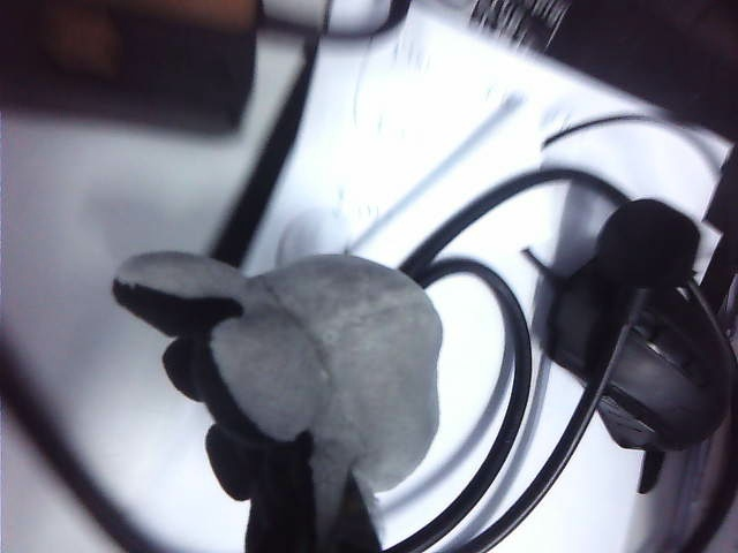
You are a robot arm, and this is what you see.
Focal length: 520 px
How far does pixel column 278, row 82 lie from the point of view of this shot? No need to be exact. 19 cm.
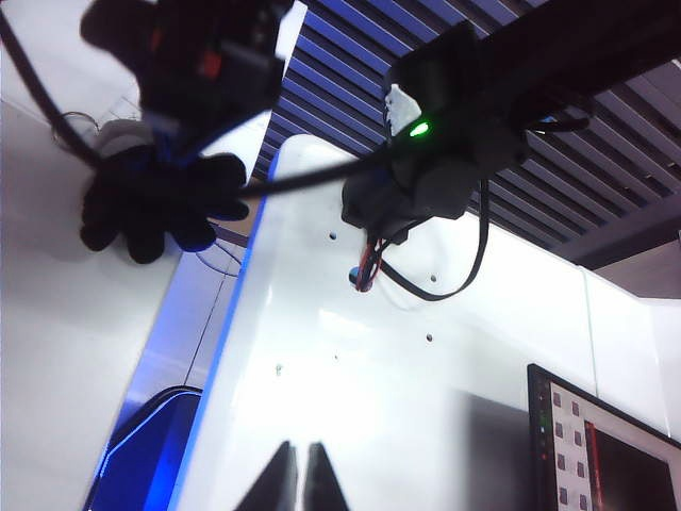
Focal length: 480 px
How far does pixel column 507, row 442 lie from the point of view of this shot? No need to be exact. 37 cm.
